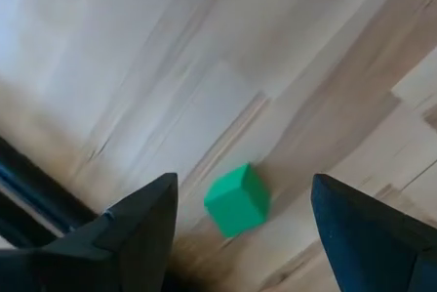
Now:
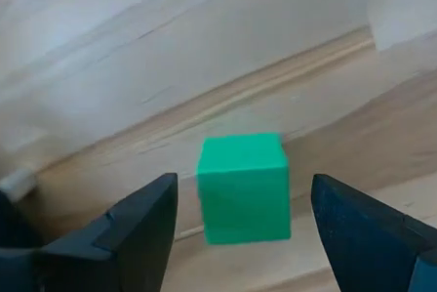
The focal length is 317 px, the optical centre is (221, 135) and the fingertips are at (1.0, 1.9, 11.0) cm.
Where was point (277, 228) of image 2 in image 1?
[248, 219]
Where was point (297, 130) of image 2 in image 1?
[257, 158]
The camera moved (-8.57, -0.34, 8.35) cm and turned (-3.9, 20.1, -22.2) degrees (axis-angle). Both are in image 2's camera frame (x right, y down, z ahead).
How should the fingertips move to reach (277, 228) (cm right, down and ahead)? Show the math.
In image 1: (248, 219)
Lens distortion: small
Corrected for the turn = (248, 219) rotated by (3.9, -20.1, 22.2) degrees = (107, 182)
Disparity in x = 107 - 277 = -170 px
Pixels from centre = 107 - 221 = -114 px
Depth = (focal length * move right - pixels from centre * move ahead) / disparity = (317 * (-8.57) - (-114) * 8.35) / (-170) = (-2716.69 - (-951.9)) / (-170) = -1764.79 / (-170) = 10.4 cm
Right of the camera = (x - centre x) * depth / focal length = (277 - 221) * 10.4 / 317 = 1.8 cm
Down from the camera = (y - centre y) * depth / focal length = (228 - 135) * 10.4 / 317 = 3.1 cm
Offset = (right, down, depth) - fingertips = (1.8, 3.1, 10.4) - (1.0, 1.9, 11.0) = (0.8, 1.2, -0.6) cm
Would closing now pinch that exact spot? yes
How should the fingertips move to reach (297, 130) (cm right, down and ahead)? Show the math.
In image 1: (257, 158)
Lens distortion: small
Corrected for the turn = (257, 158) rotated by (3.9, -20.1, 22.2) degrees = (140, 127)
Disparity in x = 140 - 297 = -157 px
Pixels from centre = 140 - 221 = -81 px
Depth = (focal length * move right - pixels from centre * move ahead) / disparity = (317 * (-8.57) - (-81) * 8.35) / (-157) = (-2716.69 - (-676.35)) / (-157) = -2040.34 / (-157) = 13.0 cm
Right of the camera = (x - centre x) * depth / focal length = (297 - 221) * 13.0 / 317 = 3.1 cm
Down from the camera = (y - centre y) * depth / focal length = (130 - 135) * 13.0 / 317 = -0.2 cm
Offset = (right, down, depth) - fingertips = (3.1, -0.2, 13.0) - (1.0, 1.9, 11.0) = (2.1, -2.1, 2.0) cm
Would closing now pinch that exact spot? no
